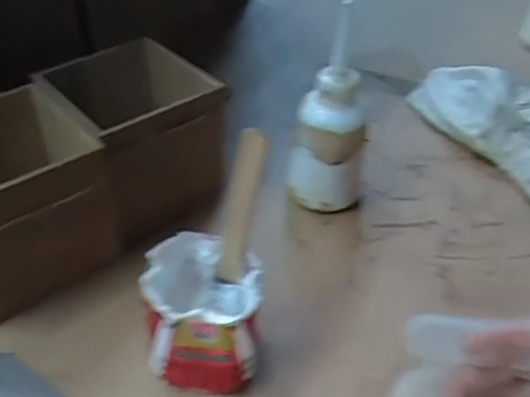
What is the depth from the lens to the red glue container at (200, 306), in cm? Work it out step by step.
Opposite edges: (201, 232), (201, 390)
True size across the view ~ 10.0 cm
Apparent size = 390 - 232 = 158 px
Focal length ~ 550 px
Depth = focal length * true size / apparent size = 550 * 10.0 / 158 = 34.8 cm
